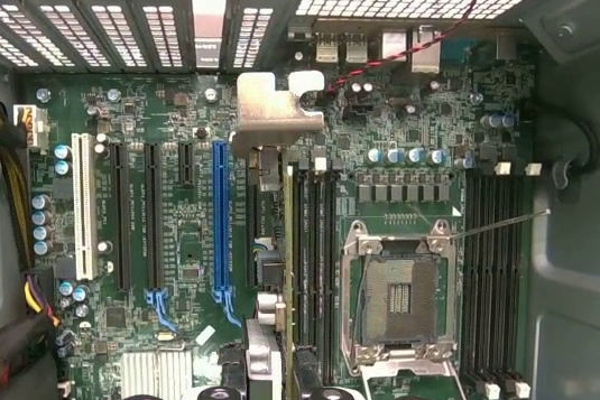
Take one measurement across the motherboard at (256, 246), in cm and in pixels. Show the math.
Real span ≈ 27.5 cm
Edge pixels: (36, 256), (473, 238)
Span in pixels = √((473 - 36)² + (256 - 238)²) = 437 px
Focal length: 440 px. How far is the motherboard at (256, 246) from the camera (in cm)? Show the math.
Depth = focal length · real span / span in pixels = 440 · 27.5 / 437 = 27.7 cm
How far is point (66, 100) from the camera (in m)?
0.264
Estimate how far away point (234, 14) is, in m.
0.182
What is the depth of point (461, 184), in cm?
28.6
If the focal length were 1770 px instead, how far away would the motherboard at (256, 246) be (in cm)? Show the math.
Depth = focal length · real span / span in pixels = 1770 · 27.5 / 437 = 111.4 cm
